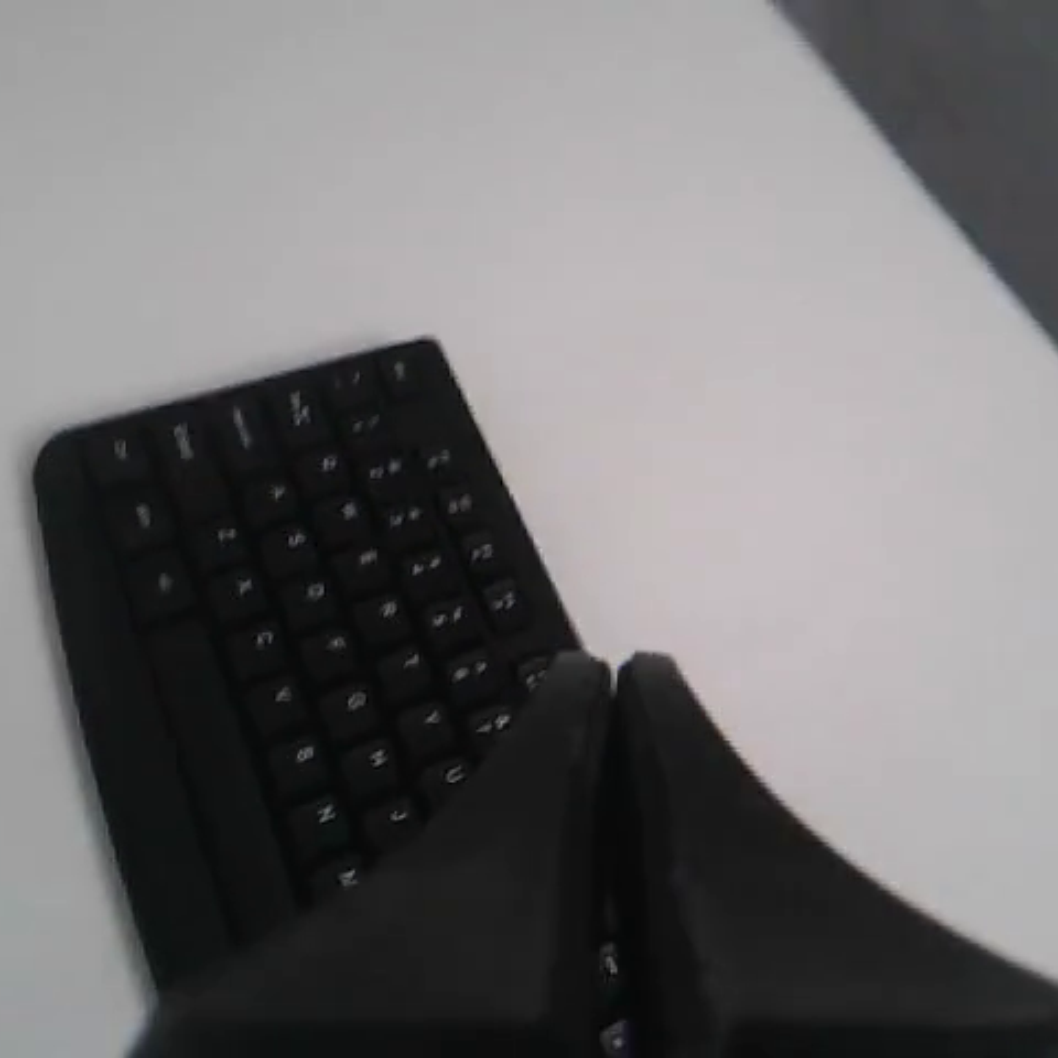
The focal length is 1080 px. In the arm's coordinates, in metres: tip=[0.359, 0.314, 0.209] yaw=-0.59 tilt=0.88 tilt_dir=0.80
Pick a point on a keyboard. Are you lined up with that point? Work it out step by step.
Keyboard: at (314, 618)
Spot straight below the gripper: (420, 972)
Gap right in the picture ≈ -0.043 m
Gap up in the picture ≈ 0.099 m
Picture right, in the arm's axes = (cos(yaw), sin(yaw)) = (cos(-0.59), sin(-0.59)) = (0.831, -0.556)
Picture up, in the arm's axes = (-sin(yaw), cos(yaw)) = (0.556, 0.831)
Move = gap right * picture right + gap up * picture up = -0.043 * (0.831, -0.556) + 0.099 * (0.556, 0.831) = (0.019, 0.106) m
New position = tip + move = (0.359, 0.314) + (0.019, 0.106) = (0.378, 0.420) m
Length of the move = sqrt(0.019^2 + 0.106^2) = 0.108 m
Lined up (within 0.02 m)? 0.108 >= 0.02, so no
